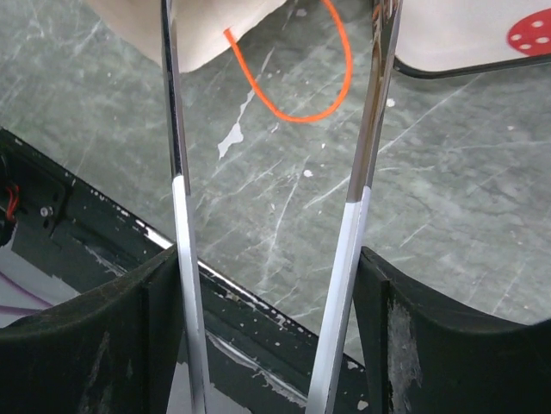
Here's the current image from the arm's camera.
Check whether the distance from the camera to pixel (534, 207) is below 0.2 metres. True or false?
false
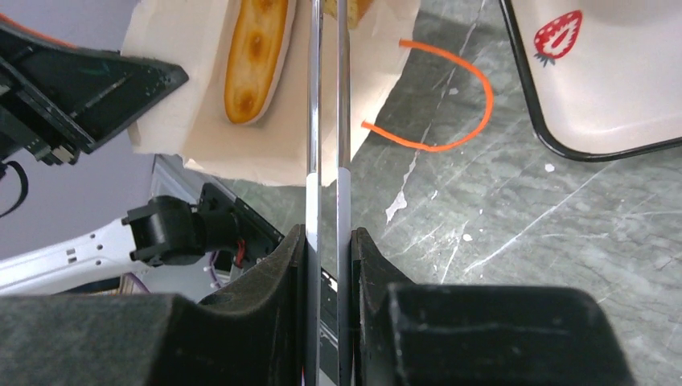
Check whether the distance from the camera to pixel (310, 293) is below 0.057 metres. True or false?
false
